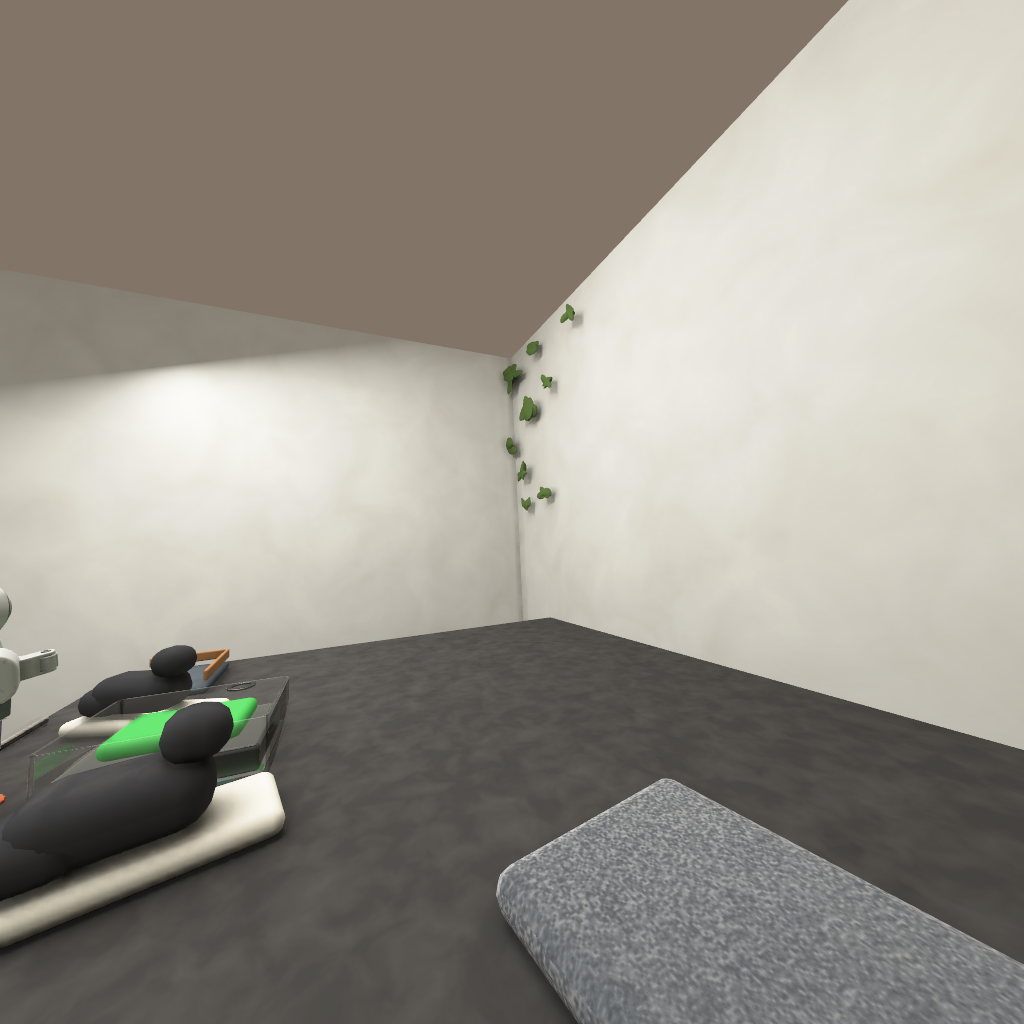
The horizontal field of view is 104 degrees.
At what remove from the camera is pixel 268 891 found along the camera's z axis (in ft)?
1.29

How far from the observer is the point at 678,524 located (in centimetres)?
146.8

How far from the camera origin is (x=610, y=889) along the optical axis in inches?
13.13

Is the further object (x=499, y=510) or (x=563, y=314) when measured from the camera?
(x=499, y=510)

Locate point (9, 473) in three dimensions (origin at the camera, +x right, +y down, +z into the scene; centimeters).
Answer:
(-213.9, -16.4, 169.0)

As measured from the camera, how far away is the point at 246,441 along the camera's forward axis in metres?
2.07

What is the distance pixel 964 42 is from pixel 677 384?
875 millimetres

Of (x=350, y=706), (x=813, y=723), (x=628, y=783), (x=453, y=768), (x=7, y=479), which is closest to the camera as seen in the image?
(x=628, y=783)

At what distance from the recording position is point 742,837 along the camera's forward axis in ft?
1.26

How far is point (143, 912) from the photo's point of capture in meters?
0.38

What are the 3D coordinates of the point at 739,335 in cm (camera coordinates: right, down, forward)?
(71.5, -55.5, 124.9)

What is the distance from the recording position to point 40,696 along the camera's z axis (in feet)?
5.46

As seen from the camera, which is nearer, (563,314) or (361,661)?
(361,661)

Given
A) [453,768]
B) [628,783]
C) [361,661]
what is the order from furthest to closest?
[361,661], [453,768], [628,783]

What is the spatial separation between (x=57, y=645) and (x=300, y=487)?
115.8cm

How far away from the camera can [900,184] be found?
35.36 inches

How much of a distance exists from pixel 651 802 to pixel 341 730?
0.57m

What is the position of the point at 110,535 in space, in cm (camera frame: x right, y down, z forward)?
(-182.7, 10.7, 180.7)

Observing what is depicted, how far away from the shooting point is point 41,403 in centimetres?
175.3

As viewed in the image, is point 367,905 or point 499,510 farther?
point 499,510

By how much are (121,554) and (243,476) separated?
1.962 feet

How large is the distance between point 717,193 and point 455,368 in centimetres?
166.5

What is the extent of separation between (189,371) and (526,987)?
8.460 ft
